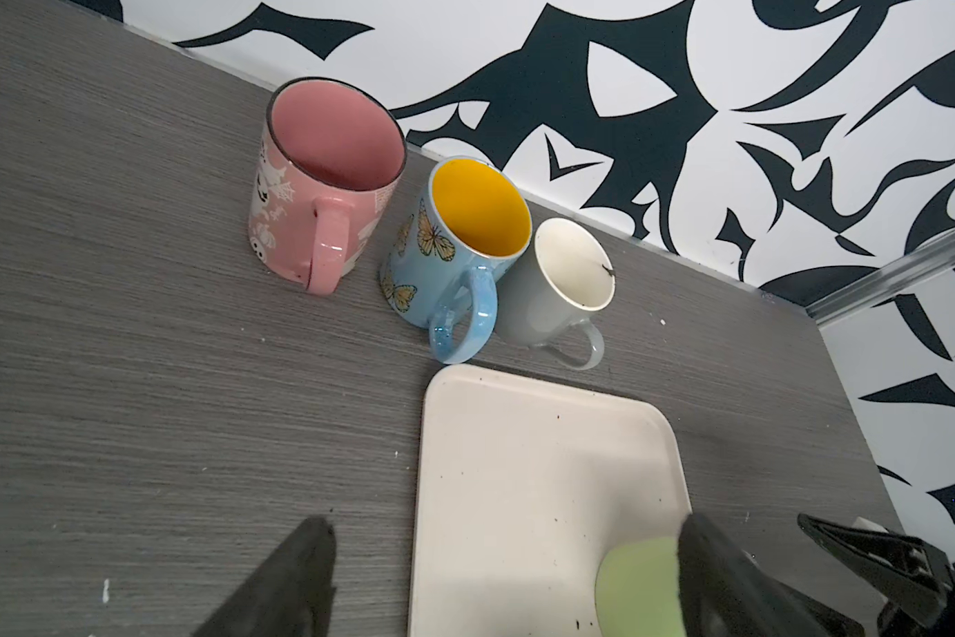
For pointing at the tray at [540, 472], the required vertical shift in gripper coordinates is down.
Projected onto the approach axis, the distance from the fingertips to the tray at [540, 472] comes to 214 millimetres.
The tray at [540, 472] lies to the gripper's right.
